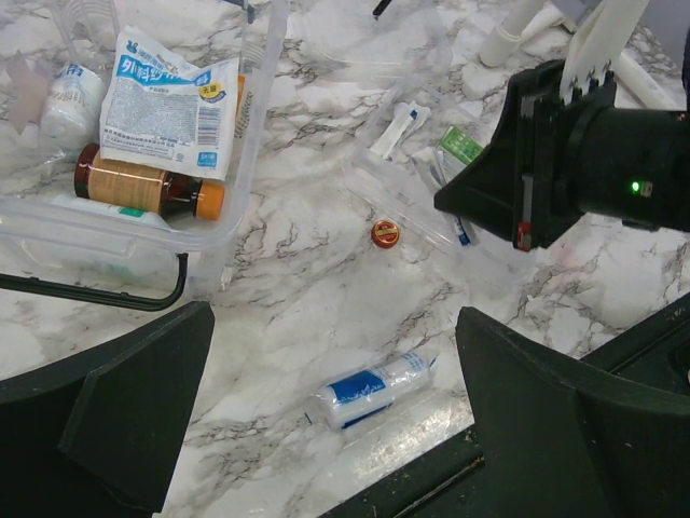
Is the small orange cap seen at (384, 231) narrow enough to be grasped by fingers that can open only to 4cm?
yes
Across the image, toward the blue-and-white bandage roll, which way does the black handle need to go? Left or right?
right
quick one: does the brown bottle seen at (146, 186) move right or left to get to the small orange cap seen at (384, 231)?
right
The white printed packet stays put; if you carried the small orange cap seen at (384, 231) there, would you move it right or left across the image?
left
The blue-and-white bandage roll won't move. To reach it, does the black handle go up or down in the image?
down
